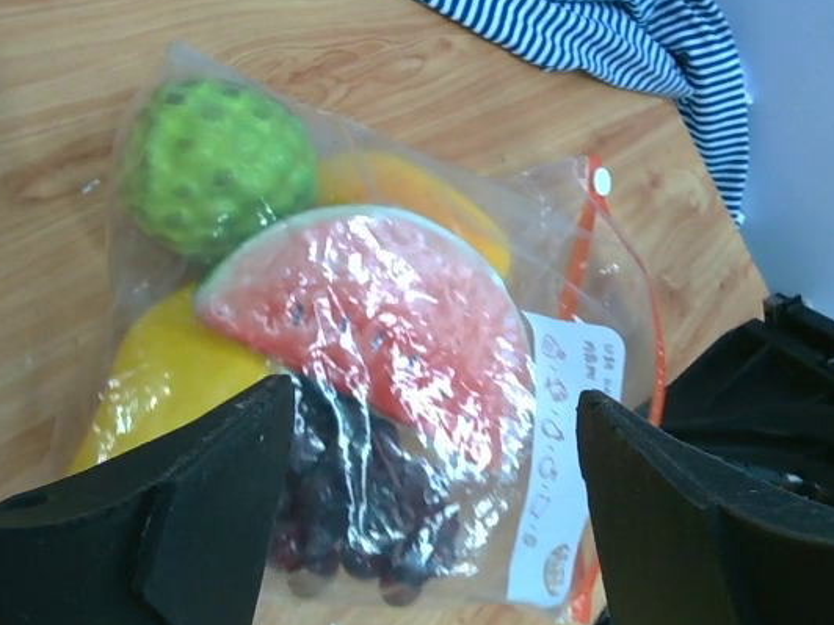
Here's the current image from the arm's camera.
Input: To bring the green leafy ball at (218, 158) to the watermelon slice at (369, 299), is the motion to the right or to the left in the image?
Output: right
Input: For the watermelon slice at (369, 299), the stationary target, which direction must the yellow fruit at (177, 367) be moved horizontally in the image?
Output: right
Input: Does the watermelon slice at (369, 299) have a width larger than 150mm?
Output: no
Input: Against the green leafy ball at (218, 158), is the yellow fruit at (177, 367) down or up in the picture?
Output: down
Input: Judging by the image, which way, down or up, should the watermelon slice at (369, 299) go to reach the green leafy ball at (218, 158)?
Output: up
